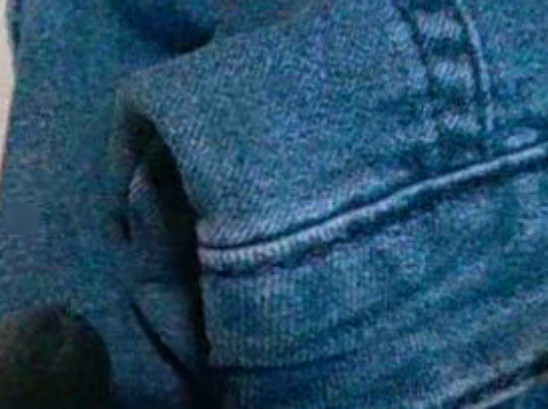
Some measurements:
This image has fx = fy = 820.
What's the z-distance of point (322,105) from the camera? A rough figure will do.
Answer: 4in
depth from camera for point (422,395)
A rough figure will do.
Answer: 4in
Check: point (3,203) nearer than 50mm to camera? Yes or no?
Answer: no
